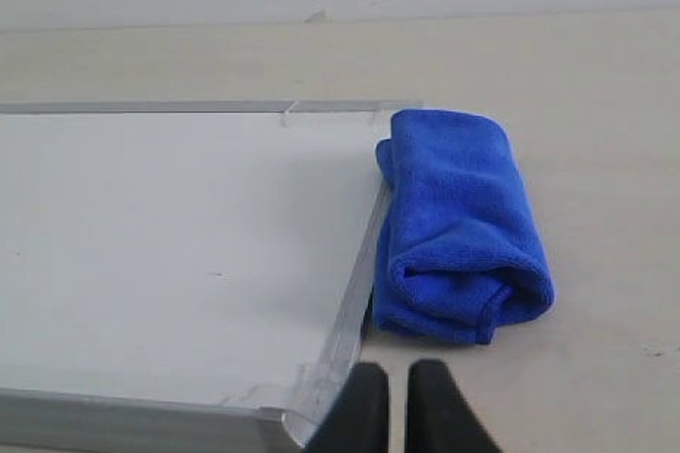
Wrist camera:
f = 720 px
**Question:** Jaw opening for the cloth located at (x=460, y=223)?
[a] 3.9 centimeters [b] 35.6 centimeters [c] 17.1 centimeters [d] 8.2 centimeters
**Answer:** d

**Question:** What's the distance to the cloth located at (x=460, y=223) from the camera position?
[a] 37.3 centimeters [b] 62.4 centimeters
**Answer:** a

